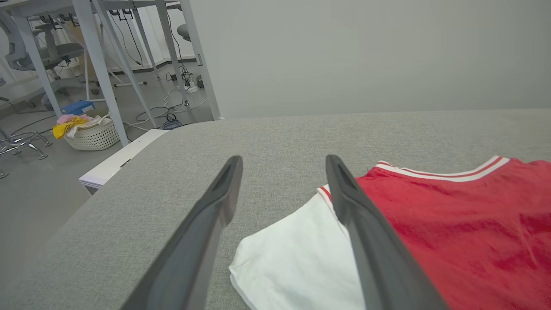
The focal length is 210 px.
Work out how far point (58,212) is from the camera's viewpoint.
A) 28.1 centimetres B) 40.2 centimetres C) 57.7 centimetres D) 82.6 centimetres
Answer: D) 82.6 centimetres
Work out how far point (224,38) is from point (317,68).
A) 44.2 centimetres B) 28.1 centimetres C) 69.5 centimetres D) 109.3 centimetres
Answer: B) 28.1 centimetres
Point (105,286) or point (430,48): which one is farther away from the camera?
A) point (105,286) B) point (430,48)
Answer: B) point (430,48)
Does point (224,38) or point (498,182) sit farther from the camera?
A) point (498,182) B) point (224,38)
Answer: B) point (224,38)
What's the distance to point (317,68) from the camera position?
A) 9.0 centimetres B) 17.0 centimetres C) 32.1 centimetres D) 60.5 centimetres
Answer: D) 60.5 centimetres
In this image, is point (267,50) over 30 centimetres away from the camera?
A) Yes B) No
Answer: A) Yes
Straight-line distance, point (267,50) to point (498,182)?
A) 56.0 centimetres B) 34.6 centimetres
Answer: A) 56.0 centimetres
